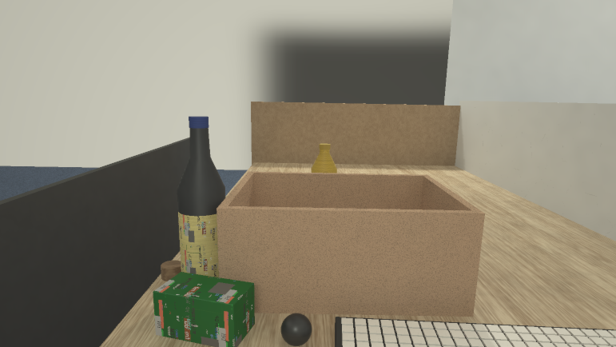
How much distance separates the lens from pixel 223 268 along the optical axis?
606 mm

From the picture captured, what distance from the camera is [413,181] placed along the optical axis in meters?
0.869

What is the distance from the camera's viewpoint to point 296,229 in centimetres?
59.3

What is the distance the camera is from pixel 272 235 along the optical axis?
595 millimetres

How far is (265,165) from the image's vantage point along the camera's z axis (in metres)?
1.976

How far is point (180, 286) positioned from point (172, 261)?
199 mm

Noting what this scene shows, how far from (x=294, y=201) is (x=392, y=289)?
33.7cm

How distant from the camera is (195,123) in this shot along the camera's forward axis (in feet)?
2.008

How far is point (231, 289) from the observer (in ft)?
1.821

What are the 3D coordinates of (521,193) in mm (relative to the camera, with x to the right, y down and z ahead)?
(764, 74, 1405)

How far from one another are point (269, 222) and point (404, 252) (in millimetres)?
210

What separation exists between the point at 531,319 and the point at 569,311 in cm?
8.0

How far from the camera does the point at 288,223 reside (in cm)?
59.1

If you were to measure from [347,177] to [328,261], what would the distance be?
0.984 feet

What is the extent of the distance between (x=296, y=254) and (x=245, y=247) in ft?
0.257

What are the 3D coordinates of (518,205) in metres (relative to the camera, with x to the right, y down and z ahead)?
(0.691, 0.107, 1.284)

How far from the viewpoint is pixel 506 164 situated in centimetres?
151.9

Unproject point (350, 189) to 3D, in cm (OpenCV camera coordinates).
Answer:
(9.4, 3.7, 87.4)
